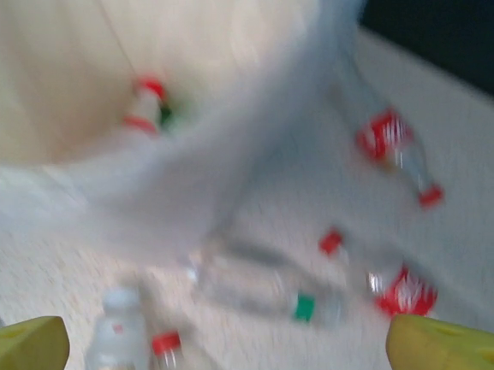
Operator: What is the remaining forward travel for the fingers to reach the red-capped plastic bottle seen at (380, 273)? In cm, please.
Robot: The red-capped plastic bottle seen at (380, 273) is 25 cm ahead.
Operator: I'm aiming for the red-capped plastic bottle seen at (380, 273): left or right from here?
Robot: Hmm, right.
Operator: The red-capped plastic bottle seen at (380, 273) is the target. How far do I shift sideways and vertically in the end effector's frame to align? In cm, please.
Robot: In the tool frame, pointing the fingers straight at the red-capped plastic bottle seen at (380, 273) calls for a shift of 19 cm right and 17 cm down.
